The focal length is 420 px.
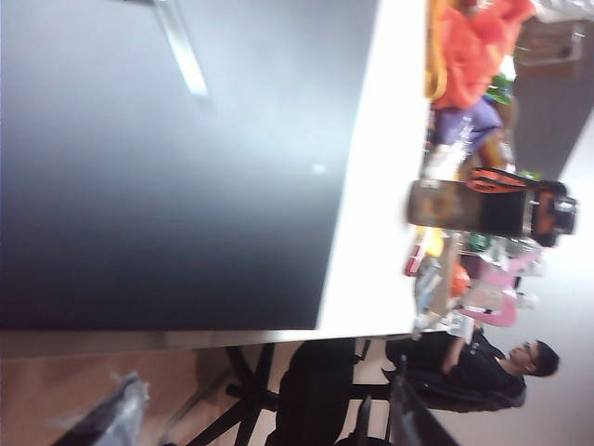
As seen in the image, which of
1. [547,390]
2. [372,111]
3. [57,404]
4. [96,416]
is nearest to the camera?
[96,416]

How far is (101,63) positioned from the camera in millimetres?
109

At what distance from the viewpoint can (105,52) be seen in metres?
0.11

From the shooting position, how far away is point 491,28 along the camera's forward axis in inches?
25.38

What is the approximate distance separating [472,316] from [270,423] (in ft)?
3.58

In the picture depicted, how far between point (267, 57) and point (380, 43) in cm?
26.2

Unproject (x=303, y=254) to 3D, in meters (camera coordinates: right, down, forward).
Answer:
(-0.001, 0.017, 0.235)

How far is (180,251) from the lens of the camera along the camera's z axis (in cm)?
14.1

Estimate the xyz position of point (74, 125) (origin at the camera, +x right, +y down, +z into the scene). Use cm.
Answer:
(-5.6, -2.4, 10.4)

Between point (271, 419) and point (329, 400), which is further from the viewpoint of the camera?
point (271, 419)

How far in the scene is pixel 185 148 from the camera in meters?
0.14

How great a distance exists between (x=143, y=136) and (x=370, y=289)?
39.3 cm

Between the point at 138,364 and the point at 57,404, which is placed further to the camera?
the point at 138,364

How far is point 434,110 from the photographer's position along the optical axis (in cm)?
74.5

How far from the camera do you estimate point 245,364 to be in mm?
1556

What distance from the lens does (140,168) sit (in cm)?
12.3

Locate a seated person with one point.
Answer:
(493,361)

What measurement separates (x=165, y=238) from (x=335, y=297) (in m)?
0.26
